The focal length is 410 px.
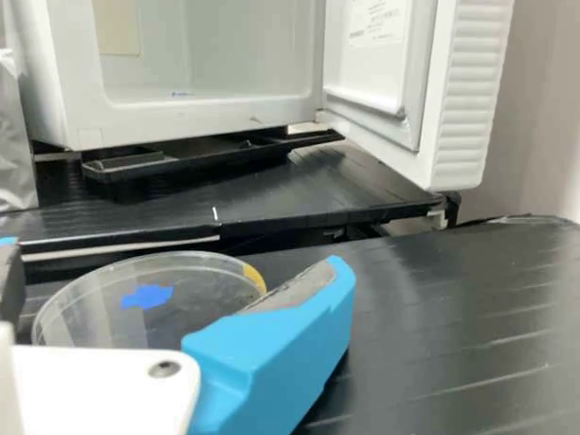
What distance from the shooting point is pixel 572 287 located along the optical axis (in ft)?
0.649

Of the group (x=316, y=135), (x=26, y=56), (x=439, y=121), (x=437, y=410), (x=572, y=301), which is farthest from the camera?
(x=316, y=135)

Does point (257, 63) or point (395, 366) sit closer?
point (395, 366)

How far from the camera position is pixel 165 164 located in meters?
0.362

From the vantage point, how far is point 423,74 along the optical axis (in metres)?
0.250

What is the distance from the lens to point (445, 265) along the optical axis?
21.8cm

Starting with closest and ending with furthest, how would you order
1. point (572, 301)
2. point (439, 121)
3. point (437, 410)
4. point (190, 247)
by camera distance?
point (437, 410), point (572, 301), point (439, 121), point (190, 247)

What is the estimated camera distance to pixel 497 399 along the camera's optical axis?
136 millimetres

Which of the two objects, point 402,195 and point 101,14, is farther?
point 101,14

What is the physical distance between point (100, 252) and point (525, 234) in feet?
0.917

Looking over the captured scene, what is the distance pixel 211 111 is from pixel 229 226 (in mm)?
175

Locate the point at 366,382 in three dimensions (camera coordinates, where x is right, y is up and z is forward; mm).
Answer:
(26, -57, 143)

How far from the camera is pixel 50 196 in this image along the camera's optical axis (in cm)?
36.7

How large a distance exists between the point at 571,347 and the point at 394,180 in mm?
256

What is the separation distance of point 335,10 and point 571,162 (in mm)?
285

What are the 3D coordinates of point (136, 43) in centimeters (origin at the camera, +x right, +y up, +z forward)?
(-23.2, 26.5, 63.9)

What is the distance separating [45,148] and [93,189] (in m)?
0.102

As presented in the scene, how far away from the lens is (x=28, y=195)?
337 millimetres

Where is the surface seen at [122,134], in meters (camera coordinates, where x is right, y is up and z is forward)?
(-0.147, 0.074, 0.370)

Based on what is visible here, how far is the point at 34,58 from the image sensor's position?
1.127 ft

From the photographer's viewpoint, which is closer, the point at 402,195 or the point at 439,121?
the point at 439,121

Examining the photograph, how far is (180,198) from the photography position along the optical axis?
0.360 m
